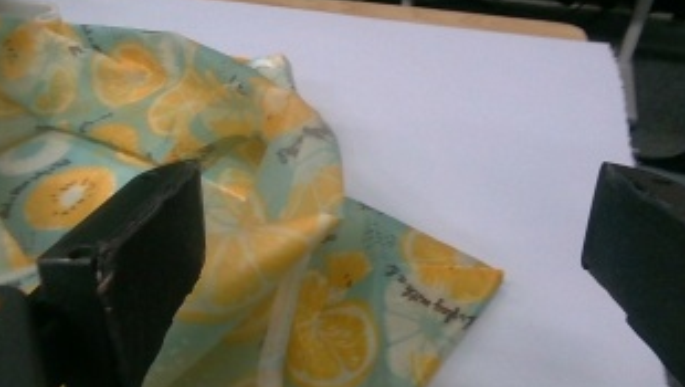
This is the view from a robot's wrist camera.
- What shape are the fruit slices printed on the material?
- Mostly round
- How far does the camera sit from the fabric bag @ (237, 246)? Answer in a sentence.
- The camera is 15.1 centimetres from the fabric bag @ (237, 246).
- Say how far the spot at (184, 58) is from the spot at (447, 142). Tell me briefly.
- About 16.2 centimetres apart.
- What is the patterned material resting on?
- A flat white surface
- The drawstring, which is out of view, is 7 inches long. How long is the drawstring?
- The drawstring is 7 inches long.
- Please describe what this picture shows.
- A crumpled piece of green material with a yellow and orange fruit print lies on a white surface between two black gripper fingers.
